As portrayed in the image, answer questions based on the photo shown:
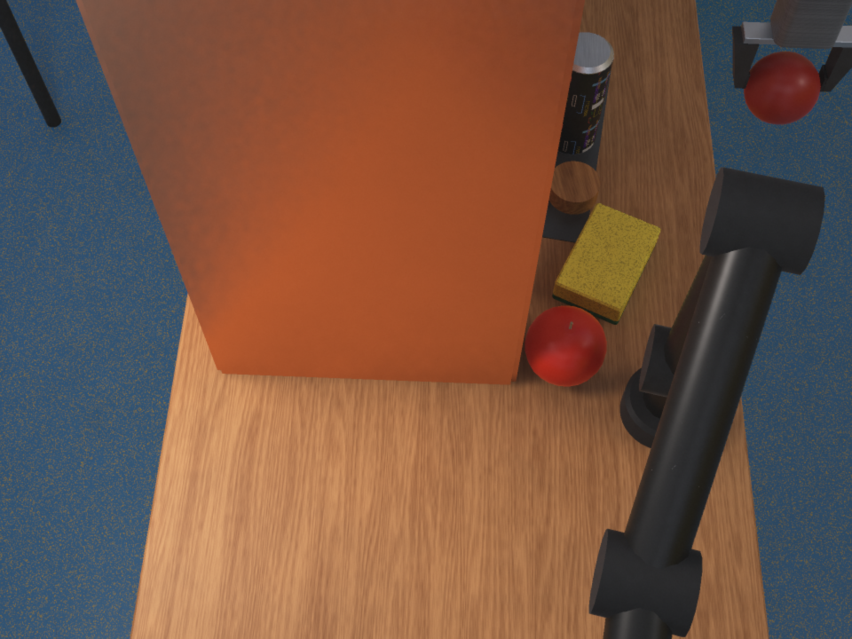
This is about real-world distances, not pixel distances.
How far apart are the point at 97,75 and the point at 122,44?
5.113 ft

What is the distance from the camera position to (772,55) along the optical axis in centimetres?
85.8

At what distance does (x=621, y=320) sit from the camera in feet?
3.403

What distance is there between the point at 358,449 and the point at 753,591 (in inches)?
14.39

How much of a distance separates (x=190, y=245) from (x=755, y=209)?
41.2 centimetres

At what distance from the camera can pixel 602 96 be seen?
1059 mm

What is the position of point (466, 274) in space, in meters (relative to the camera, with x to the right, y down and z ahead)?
(0.032, -0.035, 0.830)

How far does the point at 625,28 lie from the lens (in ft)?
4.005

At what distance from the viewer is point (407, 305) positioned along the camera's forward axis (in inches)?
34.53

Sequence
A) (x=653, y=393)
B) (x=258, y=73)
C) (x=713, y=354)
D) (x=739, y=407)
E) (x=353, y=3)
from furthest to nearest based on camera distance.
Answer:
(x=739, y=407), (x=653, y=393), (x=713, y=354), (x=258, y=73), (x=353, y=3)

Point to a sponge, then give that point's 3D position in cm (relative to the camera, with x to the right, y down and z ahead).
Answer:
(606, 263), at (17.5, -5.5, 103.4)

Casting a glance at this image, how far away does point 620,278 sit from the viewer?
3.364 ft

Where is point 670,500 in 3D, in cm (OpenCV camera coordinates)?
(15.9, 11.8, 69.0)

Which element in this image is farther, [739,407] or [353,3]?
[739,407]

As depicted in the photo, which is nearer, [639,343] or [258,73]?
[258,73]

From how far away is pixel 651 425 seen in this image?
0.946 meters

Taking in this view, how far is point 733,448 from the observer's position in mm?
973

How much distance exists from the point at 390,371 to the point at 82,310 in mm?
1006
